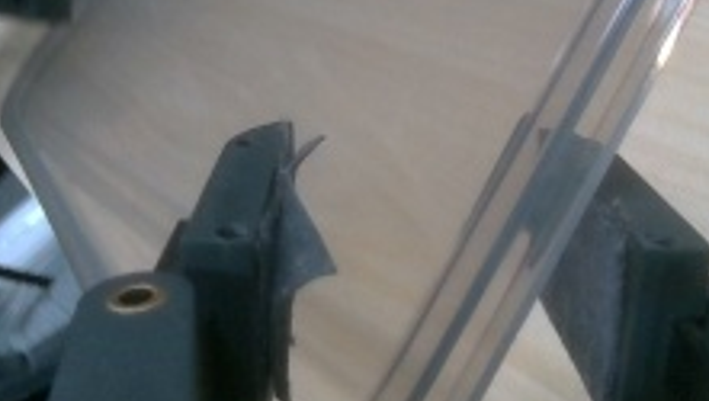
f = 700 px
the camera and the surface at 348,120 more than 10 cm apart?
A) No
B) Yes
B
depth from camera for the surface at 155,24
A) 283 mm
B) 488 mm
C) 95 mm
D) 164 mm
A
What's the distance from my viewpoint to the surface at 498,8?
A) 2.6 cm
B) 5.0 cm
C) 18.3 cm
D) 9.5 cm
C
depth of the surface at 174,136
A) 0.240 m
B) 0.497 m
A
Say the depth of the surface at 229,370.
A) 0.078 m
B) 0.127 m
A
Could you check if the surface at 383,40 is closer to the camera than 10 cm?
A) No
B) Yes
A
